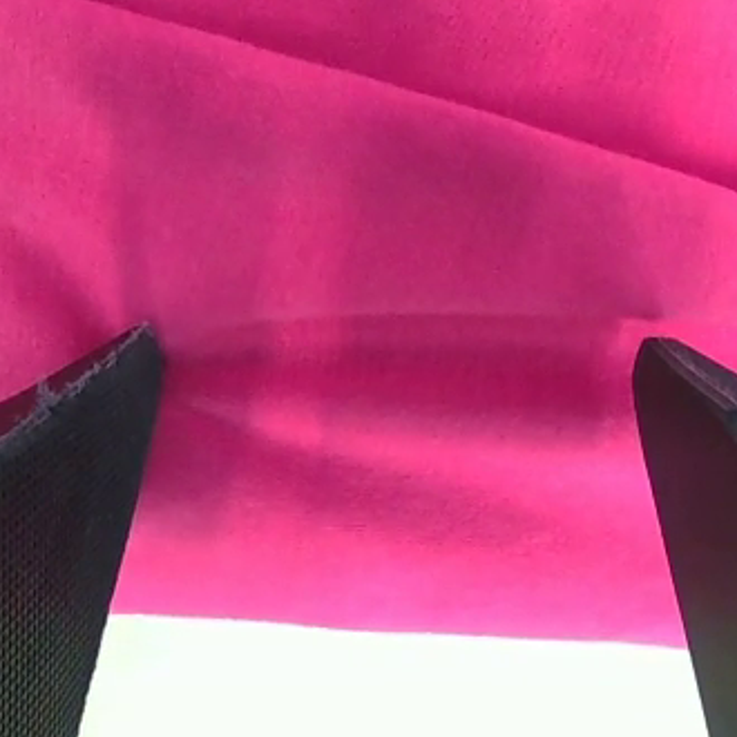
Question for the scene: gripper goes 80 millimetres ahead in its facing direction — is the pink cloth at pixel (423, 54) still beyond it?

no

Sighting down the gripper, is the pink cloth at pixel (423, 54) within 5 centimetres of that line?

yes

